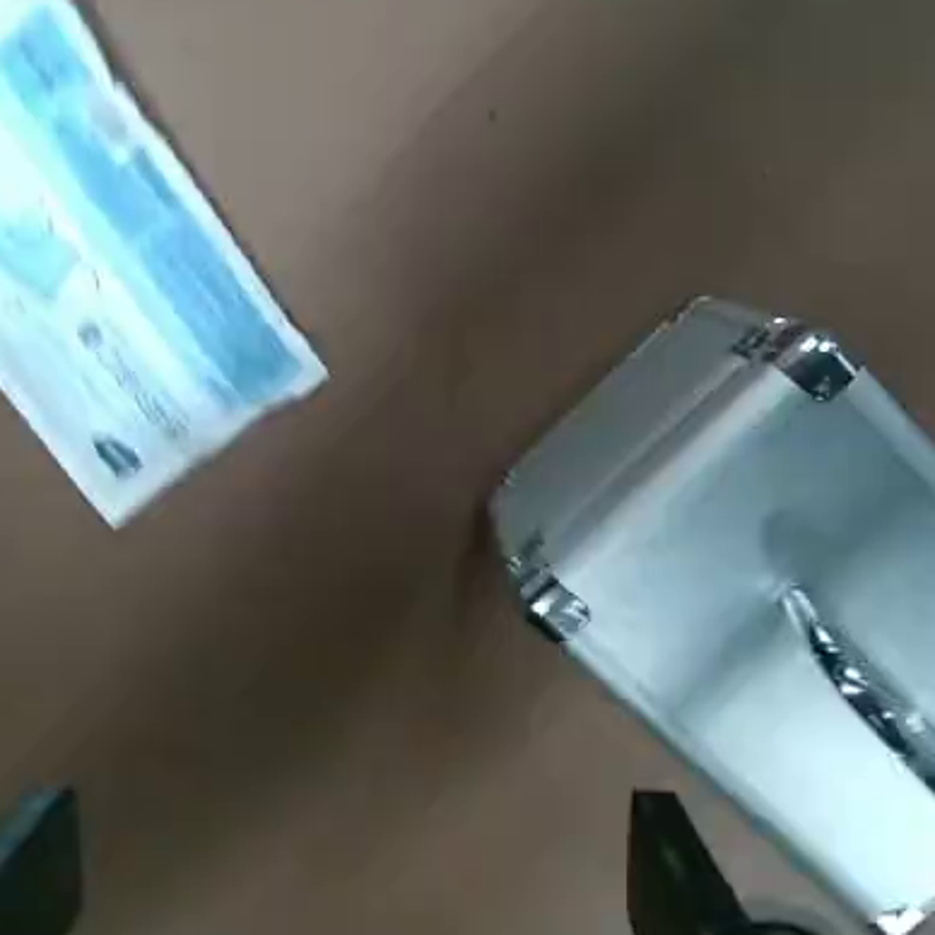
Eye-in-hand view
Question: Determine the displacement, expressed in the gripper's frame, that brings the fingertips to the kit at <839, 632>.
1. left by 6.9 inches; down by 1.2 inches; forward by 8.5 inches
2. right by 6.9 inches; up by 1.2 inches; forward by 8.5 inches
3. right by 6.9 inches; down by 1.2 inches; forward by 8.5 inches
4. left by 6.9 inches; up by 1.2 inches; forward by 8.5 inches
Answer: 3. right by 6.9 inches; down by 1.2 inches; forward by 8.5 inches

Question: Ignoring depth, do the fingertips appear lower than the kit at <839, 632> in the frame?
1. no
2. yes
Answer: 2. yes

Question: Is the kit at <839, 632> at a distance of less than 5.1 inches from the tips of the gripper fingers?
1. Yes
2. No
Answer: 2. No

